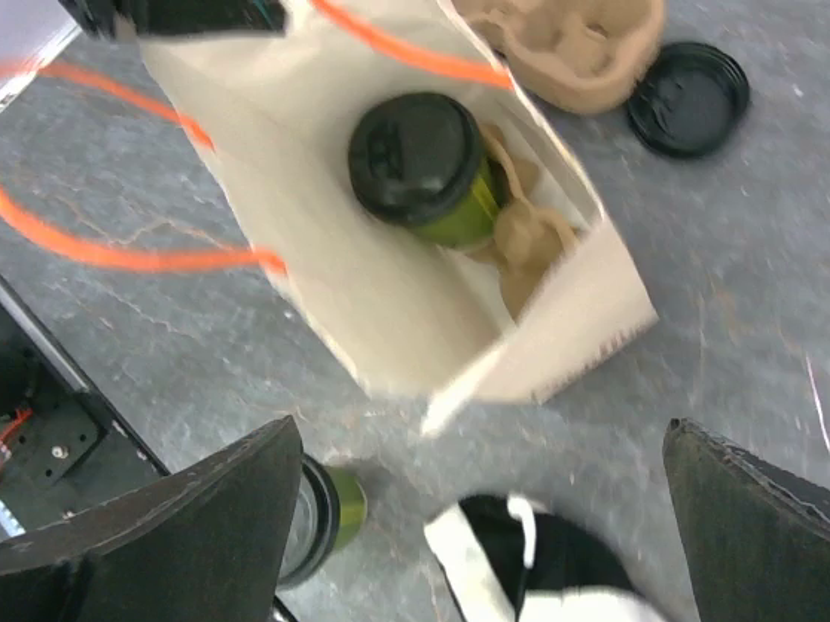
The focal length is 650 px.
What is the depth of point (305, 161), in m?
0.38
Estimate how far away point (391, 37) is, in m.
0.36
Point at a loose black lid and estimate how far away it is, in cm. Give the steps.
Location: (687, 100)
Edge pixels: (656, 152), (722, 53)
Apparent size = √((722 − 656)² + (152 − 53)²) = 119 px
True size ≈ 9.5 cm
Depth = focal length × true size ÷ apparent size = 650 × 9.5 ÷ 119 = 51.9 cm
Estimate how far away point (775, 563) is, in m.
0.09
